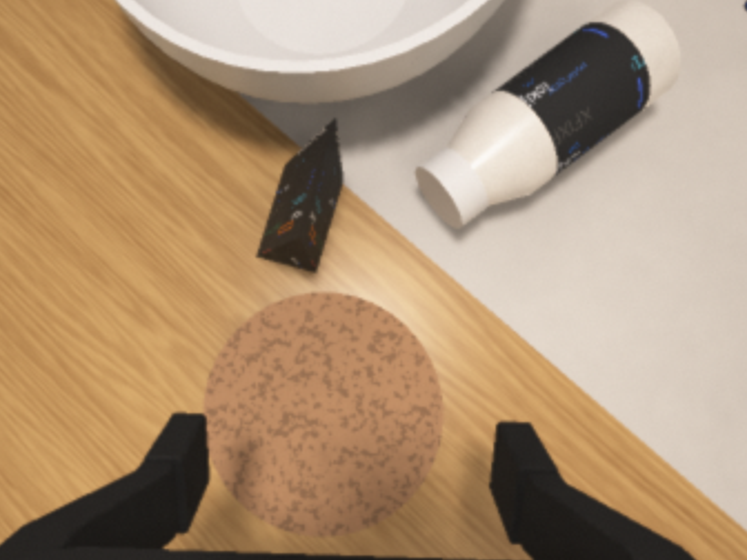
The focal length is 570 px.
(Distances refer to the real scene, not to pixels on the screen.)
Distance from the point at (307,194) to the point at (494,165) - 7.3 centimeters
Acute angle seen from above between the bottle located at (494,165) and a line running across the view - 37°
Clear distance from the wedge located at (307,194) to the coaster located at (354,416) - 0.9 centimeters
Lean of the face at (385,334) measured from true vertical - 90°
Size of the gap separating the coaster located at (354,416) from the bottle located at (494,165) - 4.4 centimeters
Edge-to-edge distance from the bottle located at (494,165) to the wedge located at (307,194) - 3.0 centimeters
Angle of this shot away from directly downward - 11°
